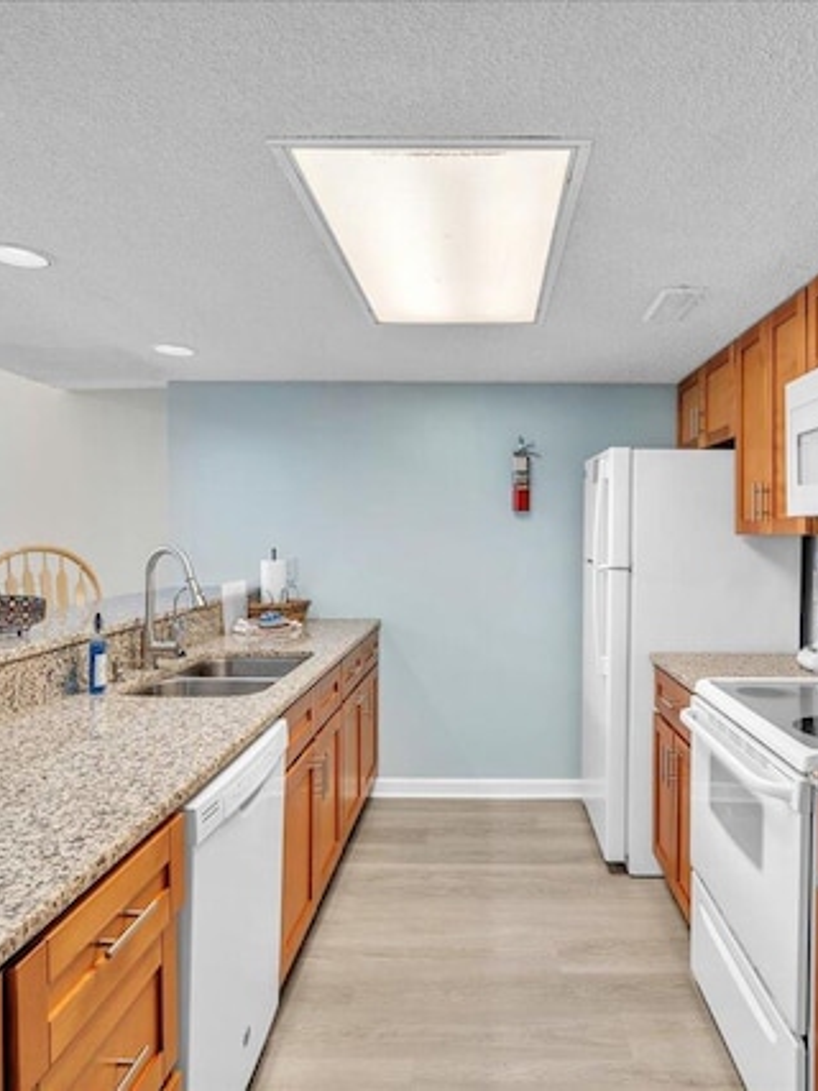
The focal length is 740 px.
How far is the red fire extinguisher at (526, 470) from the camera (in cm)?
376.4
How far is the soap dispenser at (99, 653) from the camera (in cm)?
207.2
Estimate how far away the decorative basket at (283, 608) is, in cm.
350.6
